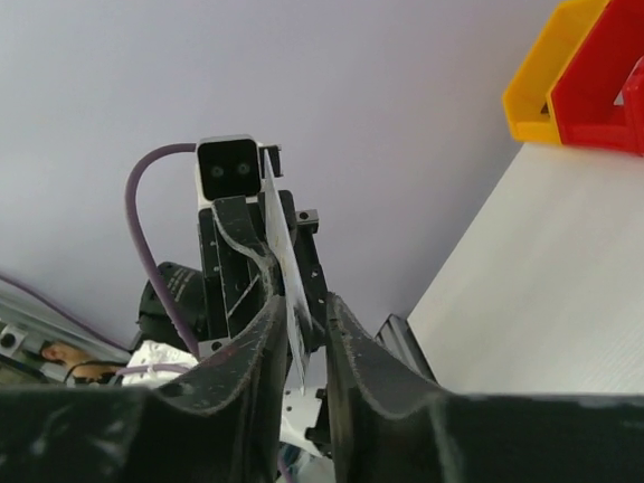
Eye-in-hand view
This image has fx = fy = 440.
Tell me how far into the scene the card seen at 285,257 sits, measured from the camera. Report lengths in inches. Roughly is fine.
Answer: Approximately 7 in.
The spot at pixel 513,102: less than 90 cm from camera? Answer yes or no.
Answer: Yes.
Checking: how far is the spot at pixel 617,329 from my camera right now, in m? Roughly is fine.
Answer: 0.38 m or so.
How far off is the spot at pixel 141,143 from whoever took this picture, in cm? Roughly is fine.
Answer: I'd say 68 cm.
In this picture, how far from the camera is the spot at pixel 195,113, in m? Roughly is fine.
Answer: Its depth is about 0.68 m.
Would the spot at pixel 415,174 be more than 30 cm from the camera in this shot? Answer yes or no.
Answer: Yes.
